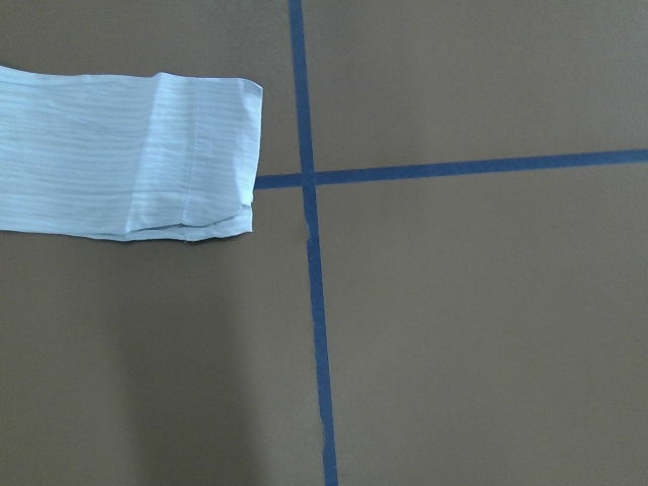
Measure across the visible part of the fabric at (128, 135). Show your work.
Real size ≈ 12.2 cm
Endpoints: (125, 240), (131, 77)
Size in pixels = √((131 − 125)² + (240 − 77)²) = 163 px
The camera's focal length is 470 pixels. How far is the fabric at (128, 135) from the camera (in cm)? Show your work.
Depth = focal length × real size / size in pixels = 470 × 12.2 / 163 = 35.2 cm
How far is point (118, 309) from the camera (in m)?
0.347
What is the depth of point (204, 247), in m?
0.352
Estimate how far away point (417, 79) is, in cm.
36.1
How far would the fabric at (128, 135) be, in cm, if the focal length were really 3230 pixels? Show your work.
Depth = focal length × real size / size in pixels = 3230 × 12.2 / 163 = 241.8 cm
